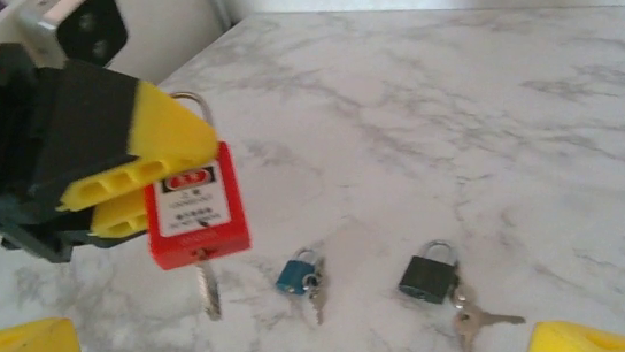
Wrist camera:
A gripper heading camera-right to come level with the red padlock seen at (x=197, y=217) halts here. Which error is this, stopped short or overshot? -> overshot
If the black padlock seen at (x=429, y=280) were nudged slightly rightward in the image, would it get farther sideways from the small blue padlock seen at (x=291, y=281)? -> yes
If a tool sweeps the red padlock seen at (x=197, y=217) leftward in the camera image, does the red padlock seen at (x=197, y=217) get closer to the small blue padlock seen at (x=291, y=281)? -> no
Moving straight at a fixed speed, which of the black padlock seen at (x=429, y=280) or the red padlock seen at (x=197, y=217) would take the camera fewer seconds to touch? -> the red padlock
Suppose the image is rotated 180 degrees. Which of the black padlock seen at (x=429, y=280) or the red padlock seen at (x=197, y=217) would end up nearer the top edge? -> the black padlock
